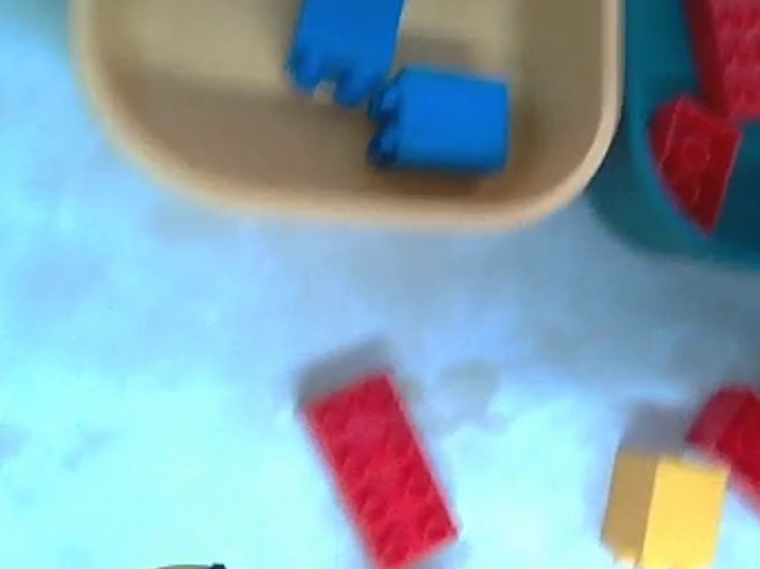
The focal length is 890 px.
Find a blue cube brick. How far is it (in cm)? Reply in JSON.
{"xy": [353, 3], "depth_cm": 28.9}
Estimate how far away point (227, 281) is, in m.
0.302
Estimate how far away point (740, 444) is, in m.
0.353
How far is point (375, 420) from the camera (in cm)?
29.8
